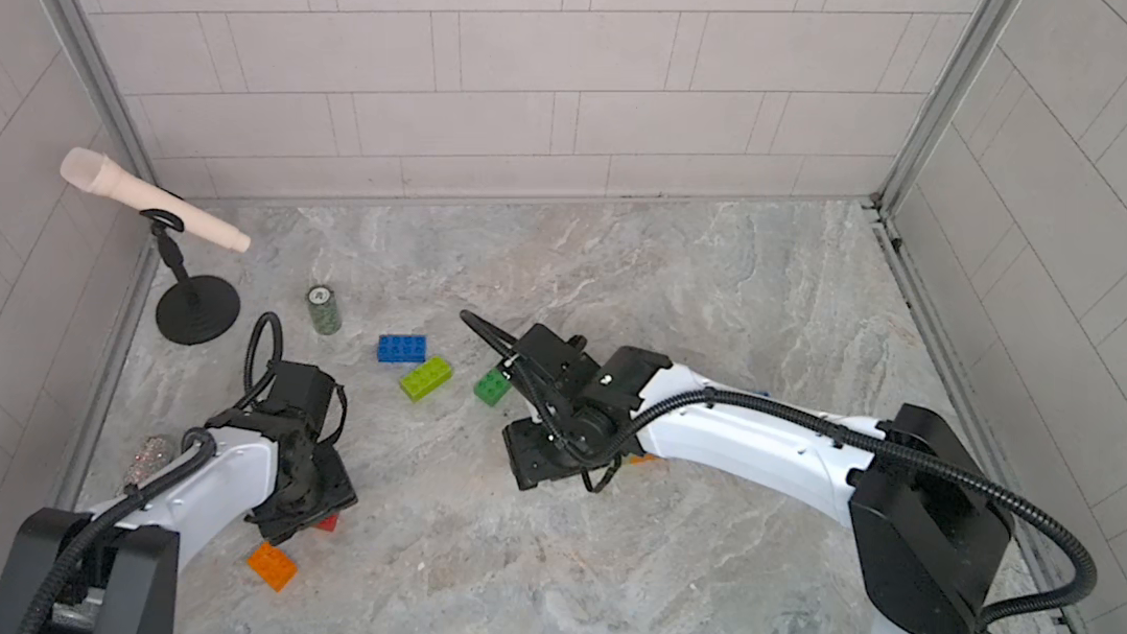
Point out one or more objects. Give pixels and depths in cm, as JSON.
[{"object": "beige microphone", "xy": [93, 170], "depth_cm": 84.3}, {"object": "black microphone stand", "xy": [197, 310], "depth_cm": 105.7}, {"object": "green battery cell", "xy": [322, 301], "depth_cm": 101.1}]
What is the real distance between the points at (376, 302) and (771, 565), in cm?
59.8
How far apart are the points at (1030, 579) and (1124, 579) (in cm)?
8.3
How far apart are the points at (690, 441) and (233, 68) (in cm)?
80.7
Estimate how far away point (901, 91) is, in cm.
109.1
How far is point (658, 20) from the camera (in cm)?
101.1
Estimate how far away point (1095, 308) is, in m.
0.849
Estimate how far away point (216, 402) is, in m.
0.979
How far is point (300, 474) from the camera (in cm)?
69.4
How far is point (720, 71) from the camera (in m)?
1.070
